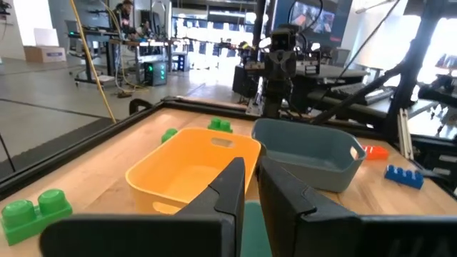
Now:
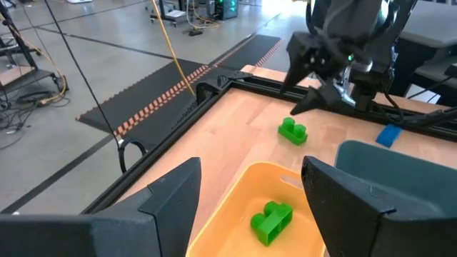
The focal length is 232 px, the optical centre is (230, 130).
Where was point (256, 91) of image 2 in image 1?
[187, 108]
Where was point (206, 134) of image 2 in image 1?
[140, 134]
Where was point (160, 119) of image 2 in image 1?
hidden
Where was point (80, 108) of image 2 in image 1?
out of view
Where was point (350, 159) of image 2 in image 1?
[266, 134]
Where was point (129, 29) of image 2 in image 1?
[48, 90]
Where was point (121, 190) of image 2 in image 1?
[46, 170]
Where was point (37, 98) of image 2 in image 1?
out of view
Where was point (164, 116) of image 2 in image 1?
hidden
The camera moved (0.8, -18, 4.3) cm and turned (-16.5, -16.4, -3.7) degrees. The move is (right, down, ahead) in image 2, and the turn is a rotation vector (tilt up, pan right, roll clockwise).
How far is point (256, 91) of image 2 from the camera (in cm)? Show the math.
In image 1: (187, 108)
Lens distortion: small
Without the rotation = (187, 108) rotated by (16.5, 16.4, 3.7) degrees = (258, 36)
Shift in y = 36 - 91 = -55 px
Pixels from centre = 36 - 130 = -94 px
Depth = (focal length * move down - pixels from centre * move ahead) / shift = (232 * (-18) - (-94) * 4.3) / (-55) = (-4176 - (-404.2)) / (-55) = -3771.8 / (-55) = 68.6 cm
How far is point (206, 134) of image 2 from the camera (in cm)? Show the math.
In image 1: (140, 134)
Lens distortion: small
Without the rotation = (140, 134) rotated by (16.5, 16.4, 3.7) degrees = (211, 64)
Shift in y = 64 - 134 = -70 px
Pixels from centre = 64 - 130 = -66 px
Depth = (focal length * move down - pixels from centre * move ahead) / shift = (232 * (-18) - (-66) * 4.3) / (-70) = (-4176 - (-283.8)) / (-70) = -3892.2 / (-70) = 55.6 cm
